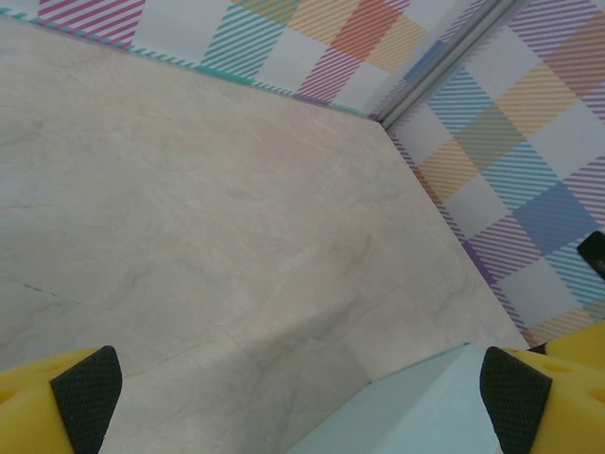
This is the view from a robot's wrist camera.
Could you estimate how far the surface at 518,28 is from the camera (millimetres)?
610 millimeters

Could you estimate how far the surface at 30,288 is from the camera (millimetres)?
213 millimeters

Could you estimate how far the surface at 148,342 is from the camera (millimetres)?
235 millimeters

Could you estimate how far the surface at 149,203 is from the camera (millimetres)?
297 millimeters

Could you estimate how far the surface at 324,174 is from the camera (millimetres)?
485 millimeters

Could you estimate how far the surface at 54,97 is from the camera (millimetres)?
301 millimeters

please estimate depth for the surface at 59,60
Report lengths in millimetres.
327 millimeters

